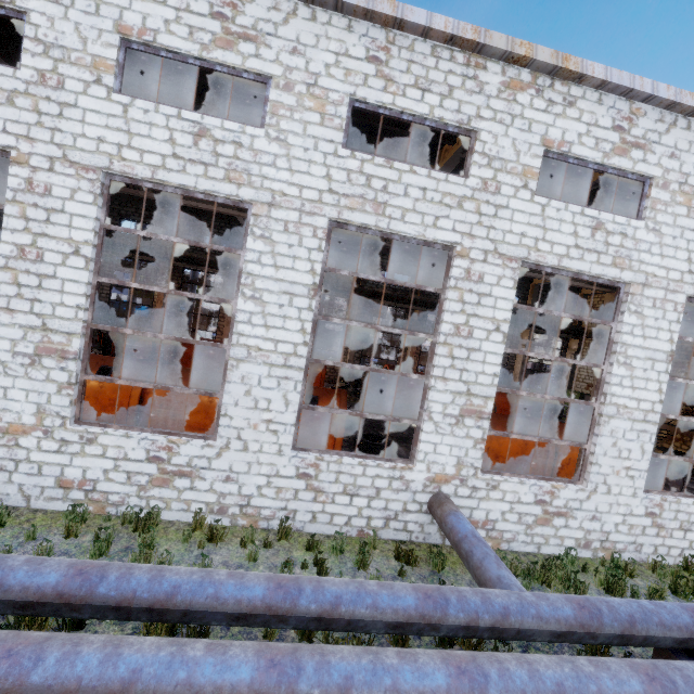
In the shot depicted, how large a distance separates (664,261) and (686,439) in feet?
56.4

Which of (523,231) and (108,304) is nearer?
(523,231)

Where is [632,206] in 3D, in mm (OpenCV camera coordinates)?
(10988, -5400, 13344)

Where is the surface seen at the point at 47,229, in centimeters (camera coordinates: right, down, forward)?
(-582, -228, 673)

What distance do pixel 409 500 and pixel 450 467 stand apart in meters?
1.23

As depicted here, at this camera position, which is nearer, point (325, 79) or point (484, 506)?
point (325, 79)

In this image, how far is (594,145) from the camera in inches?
315

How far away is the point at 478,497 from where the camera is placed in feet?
27.3

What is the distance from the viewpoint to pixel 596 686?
12.8 feet

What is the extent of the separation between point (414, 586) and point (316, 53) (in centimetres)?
976

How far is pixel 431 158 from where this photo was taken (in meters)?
12.2

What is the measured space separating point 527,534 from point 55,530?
10.2 meters

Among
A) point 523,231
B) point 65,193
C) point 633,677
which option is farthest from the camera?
point 523,231

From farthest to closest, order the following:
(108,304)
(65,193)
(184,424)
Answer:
(108,304) > (184,424) > (65,193)

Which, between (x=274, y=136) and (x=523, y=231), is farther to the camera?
(x=523, y=231)

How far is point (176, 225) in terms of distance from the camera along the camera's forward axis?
23.7m

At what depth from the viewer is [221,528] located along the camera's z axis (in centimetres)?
701

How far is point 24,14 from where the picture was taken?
256 inches

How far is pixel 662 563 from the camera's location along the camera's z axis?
27.8ft

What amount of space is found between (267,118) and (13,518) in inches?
367

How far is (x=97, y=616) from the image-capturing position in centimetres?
407

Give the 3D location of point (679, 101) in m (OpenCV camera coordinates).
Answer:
(7.53, -5.56, 7.86)

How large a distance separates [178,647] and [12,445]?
620 centimetres
